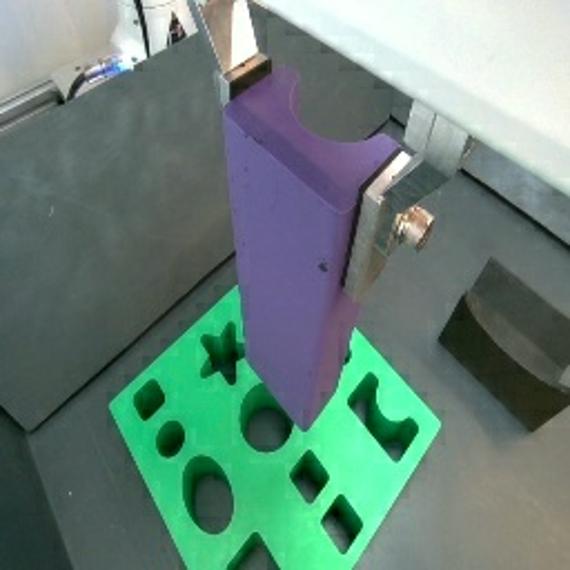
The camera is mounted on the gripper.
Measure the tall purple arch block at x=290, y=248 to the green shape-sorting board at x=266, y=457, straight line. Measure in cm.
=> ~21.8 centimeters.
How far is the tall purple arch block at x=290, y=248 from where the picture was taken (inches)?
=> ~5.6 inches.
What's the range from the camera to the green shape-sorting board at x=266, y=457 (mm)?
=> ~317 millimeters.
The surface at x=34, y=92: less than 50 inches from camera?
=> Yes.
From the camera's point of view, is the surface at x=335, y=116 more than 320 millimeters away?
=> Yes.
